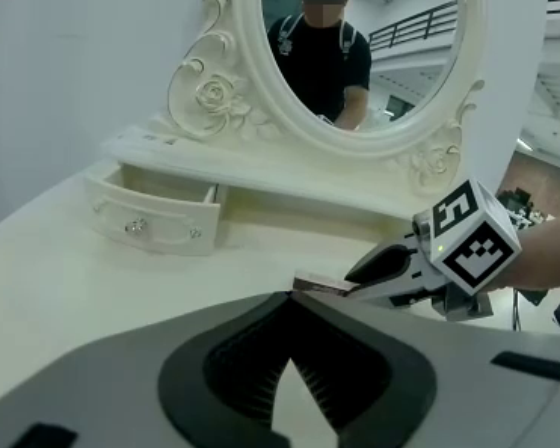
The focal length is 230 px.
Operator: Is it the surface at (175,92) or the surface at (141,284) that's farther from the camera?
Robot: Looks like the surface at (175,92).
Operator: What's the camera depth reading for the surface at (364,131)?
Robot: It's about 424 millimeters away.
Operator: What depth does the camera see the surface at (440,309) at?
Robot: 237 millimeters, roughly.
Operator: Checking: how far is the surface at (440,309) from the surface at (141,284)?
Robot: I'd say 337 millimeters.
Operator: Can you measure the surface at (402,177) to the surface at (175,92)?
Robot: Around 501 millimeters.
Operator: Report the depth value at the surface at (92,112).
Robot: The surface at (92,112) sits about 355 millimeters away.
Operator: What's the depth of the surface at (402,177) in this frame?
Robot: Depth: 476 millimeters.
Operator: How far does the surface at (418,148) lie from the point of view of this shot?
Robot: About 441 millimeters from the camera.
